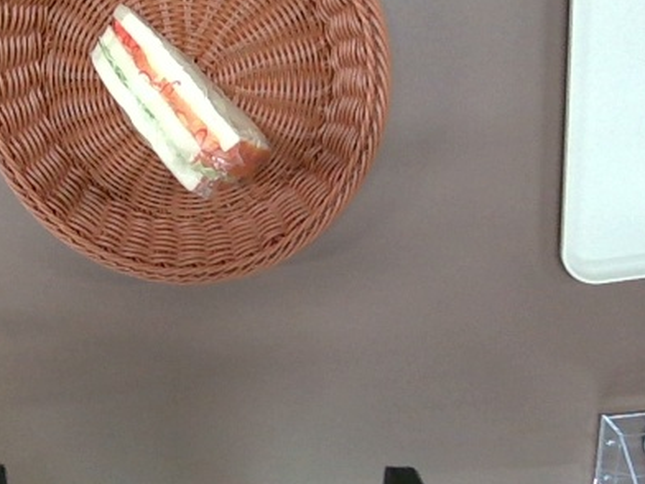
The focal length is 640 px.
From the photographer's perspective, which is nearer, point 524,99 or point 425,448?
point 524,99

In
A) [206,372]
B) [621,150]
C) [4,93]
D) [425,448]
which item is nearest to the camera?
[4,93]

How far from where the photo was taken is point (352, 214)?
541mm

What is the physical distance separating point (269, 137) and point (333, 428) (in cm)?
29.1

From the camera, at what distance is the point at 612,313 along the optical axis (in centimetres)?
59.6

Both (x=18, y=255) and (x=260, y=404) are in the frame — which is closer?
(x=18, y=255)

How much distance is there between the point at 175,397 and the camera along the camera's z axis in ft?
1.924

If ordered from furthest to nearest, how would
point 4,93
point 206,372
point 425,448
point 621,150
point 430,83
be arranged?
point 425,448, point 206,372, point 621,150, point 430,83, point 4,93

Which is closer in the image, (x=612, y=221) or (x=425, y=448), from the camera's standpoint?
(x=612, y=221)

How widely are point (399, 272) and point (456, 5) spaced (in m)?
0.215

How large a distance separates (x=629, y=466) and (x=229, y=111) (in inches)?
20.90

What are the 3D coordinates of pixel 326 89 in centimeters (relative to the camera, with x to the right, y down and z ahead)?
(0.2, -11.5, 49.2)

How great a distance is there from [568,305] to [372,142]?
25.4cm

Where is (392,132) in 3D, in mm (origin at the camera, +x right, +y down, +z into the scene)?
(54, -86, 521)

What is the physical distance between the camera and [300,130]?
0.500 metres

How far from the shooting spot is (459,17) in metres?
0.497

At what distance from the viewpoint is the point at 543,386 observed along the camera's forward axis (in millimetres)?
618

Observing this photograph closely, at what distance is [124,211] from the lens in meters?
0.504

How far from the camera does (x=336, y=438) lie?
618 millimetres

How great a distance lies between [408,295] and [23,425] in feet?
1.269

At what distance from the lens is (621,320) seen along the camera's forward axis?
0.600 meters

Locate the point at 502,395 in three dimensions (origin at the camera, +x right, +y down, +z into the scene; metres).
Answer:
(0.168, 0.146, 0.618)

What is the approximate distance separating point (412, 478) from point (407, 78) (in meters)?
0.412
